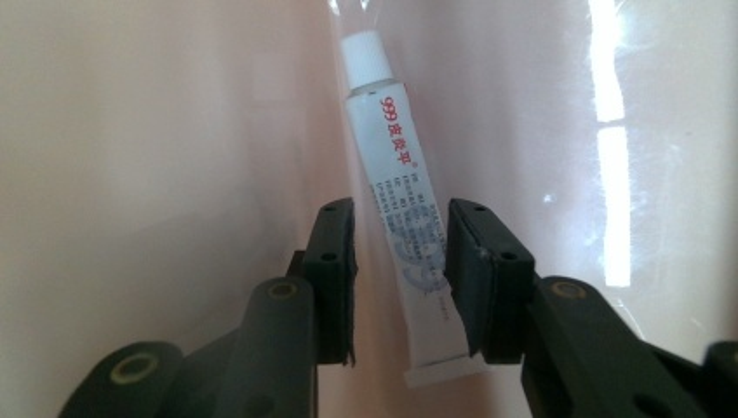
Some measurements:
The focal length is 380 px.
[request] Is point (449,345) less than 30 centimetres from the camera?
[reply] Yes.
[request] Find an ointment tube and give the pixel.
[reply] (395,187)
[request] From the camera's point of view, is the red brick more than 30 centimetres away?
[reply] I don't see the red brick anywhere in the frame.
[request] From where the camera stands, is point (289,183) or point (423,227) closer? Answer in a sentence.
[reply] Of the two, point (289,183) and point (423,227), the one nearest the camera is point (423,227).
